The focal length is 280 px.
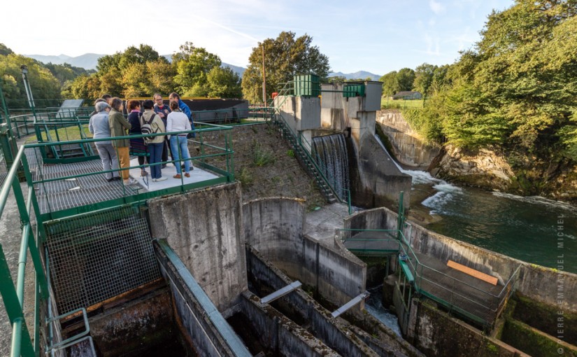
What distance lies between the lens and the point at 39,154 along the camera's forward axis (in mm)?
8766

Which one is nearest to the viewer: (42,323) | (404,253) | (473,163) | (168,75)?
(42,323)

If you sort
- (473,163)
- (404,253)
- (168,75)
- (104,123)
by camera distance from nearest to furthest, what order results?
1. (104,123)
2. (404,253)
3. (473,163)
4. (168,75)

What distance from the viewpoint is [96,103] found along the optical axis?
6738 mm

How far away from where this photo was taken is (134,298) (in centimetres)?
481

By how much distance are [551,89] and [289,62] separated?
2689 cm

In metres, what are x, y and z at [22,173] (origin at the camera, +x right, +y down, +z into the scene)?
(-6.52, -0.13, 6.78)

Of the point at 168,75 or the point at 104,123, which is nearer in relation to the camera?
the point at 104,123

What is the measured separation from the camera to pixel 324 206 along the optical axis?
14.1 m

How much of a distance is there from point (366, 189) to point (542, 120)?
12352 millimetres

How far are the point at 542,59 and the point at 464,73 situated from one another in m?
6.21

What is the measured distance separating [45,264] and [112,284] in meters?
1.10

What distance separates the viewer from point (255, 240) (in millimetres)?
10625

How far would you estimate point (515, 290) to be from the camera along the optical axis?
336 inches

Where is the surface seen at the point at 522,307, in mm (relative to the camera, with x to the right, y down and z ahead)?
(7156, 3953, 8484)

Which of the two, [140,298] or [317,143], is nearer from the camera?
[140,298]

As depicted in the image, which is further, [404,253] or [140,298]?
[404,253]

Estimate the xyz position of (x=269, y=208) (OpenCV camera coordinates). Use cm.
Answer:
(-73, 117, 1069)

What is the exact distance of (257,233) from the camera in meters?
10.6

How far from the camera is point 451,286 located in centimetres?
892

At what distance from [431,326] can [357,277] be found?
250 centimetres

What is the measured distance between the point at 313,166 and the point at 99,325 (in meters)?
12.5

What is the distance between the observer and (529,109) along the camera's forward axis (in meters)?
18.5
